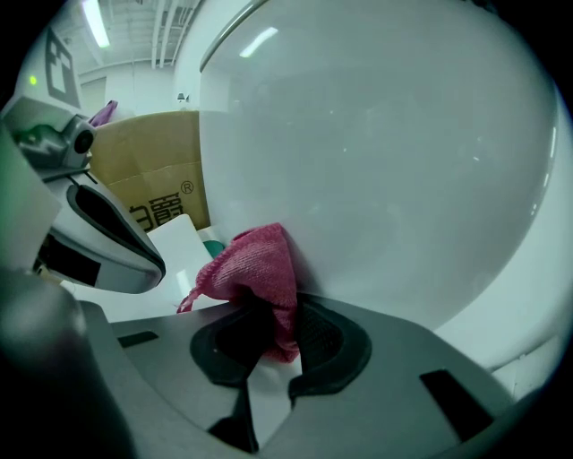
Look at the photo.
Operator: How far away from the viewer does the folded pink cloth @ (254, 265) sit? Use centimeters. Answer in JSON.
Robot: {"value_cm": 8.7}
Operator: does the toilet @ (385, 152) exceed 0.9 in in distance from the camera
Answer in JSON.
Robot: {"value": true}
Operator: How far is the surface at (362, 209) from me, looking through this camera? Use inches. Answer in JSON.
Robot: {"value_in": 2.2}
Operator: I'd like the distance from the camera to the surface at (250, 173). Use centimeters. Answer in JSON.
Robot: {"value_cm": 10.7}
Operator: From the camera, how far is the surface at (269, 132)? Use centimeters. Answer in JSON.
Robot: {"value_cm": 7.6}
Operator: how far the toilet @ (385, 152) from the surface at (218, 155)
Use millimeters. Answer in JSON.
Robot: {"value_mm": 170}
